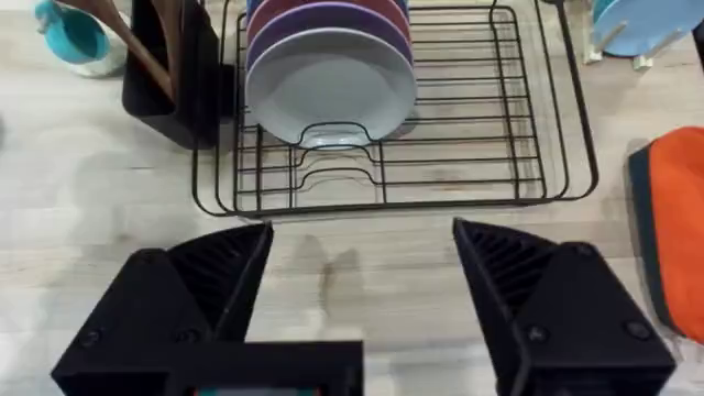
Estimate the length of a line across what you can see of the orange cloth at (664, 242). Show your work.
Actual span ~ 21.4 cm
Endpoints: (664, 134), (664, 325)
Span in pixels = 325 - 134 = 191 px
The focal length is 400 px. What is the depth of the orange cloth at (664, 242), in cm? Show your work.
Depth = focal length * actual span / span in pixels = 400 * 21.4 / 191 = 44.8 cm
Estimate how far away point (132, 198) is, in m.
0.476
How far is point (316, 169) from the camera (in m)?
0.487
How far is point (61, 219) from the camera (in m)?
0.468
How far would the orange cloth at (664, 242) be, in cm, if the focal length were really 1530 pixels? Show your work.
Depth = focal length * actual span / span in pixels = 1530 * 21.4 / 191 = 171.4 cm
